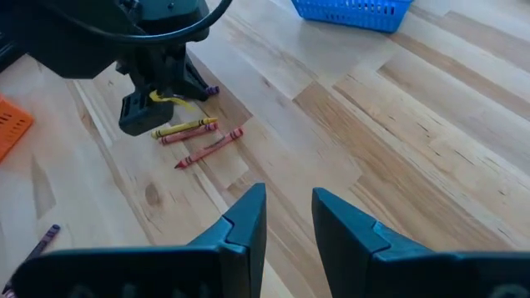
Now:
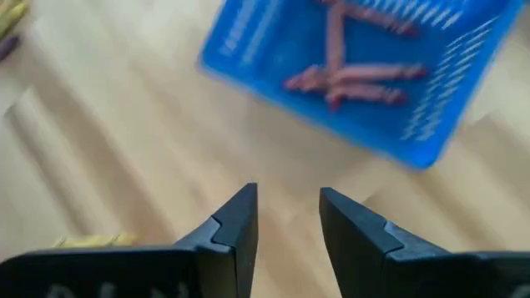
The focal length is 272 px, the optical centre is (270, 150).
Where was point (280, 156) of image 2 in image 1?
[323, 52]
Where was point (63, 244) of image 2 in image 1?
[160, 131]
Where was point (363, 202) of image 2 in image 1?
[381, 66]
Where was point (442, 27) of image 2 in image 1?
out of view
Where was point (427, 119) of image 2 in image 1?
[410, 0]
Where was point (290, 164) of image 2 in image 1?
[330, 55]
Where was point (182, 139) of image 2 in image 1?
[255, 55]
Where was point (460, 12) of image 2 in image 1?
out of view
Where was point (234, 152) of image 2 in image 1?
[291, 55]
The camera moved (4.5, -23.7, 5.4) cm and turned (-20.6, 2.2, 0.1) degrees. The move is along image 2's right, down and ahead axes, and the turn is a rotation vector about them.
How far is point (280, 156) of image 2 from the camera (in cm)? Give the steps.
Match in image 1: (323, 52)
Lens distortion: small
With the camera's turn undone = (323, 52) rotated by (20.6, -2.2, -0.1) degrees = (323, -80)
Parallax in y = -80 - 156 = -236 px
Pixels from centre = -80 - 150 = -230 px
Depth = (focal length * move down - pixels from centre * move ahead) / parallax = (272 * (-23.7) - (-230) * 5.4) / (-236) = (-6446.4 - (-1242)) / (-236) = -5204.4 / (-236) = 22.1 cm
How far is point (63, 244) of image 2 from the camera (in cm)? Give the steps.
Match in image 1: (160, 131)
Lens distortion: small
With the camera's turn undone = (160, 131) rotated by (20.6, -2.2, -0.1) degrees = (136, 24)
Parallax in y = 24 - 244 = -220 px
Pixels from centre = 24 - 150 = -126 px
Depth = (focal length * move down - pixels from centre * move ahead) / parallax = (272 * (-23.7) - (-126) * 5.4) / (-220) = (-6446.4 - (-680.4)) / (-220) = -5766 / (-220) = 26.2 cm
